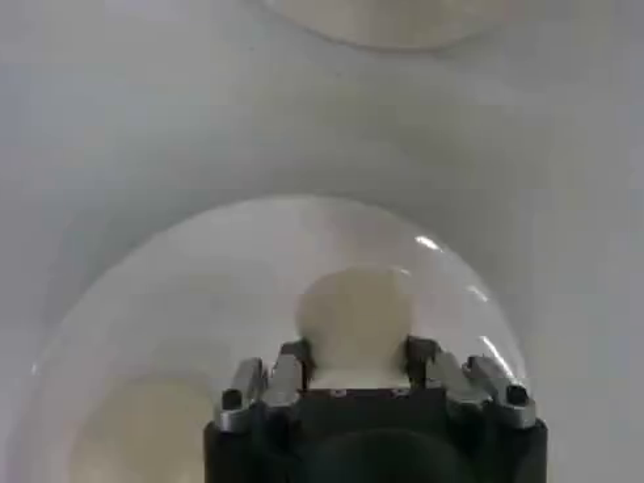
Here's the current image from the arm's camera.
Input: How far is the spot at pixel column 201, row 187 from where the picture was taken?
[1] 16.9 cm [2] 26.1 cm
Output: 2
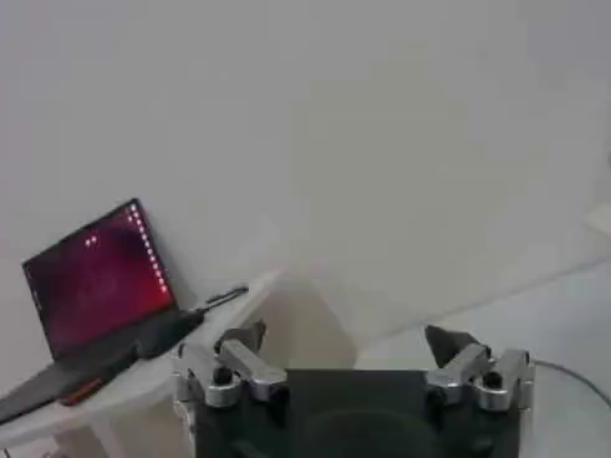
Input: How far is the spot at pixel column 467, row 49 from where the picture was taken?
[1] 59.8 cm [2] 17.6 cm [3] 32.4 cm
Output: 1
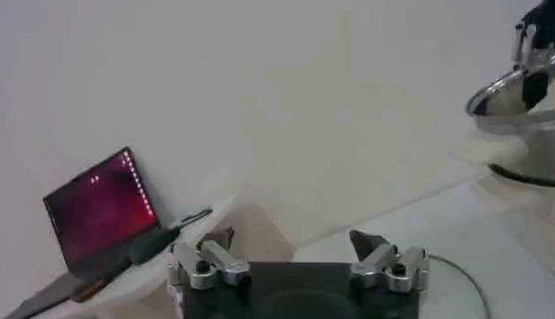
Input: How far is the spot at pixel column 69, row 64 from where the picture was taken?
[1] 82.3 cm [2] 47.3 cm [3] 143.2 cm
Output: 1
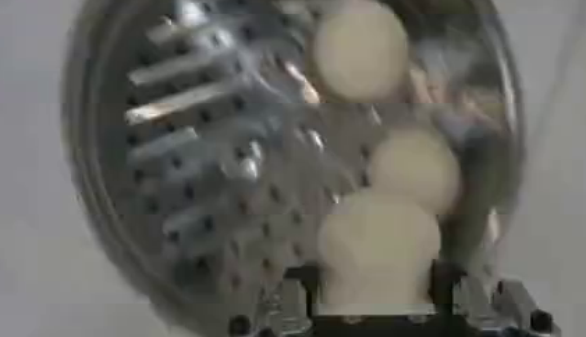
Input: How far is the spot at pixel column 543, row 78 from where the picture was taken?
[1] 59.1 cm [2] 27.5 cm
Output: 1
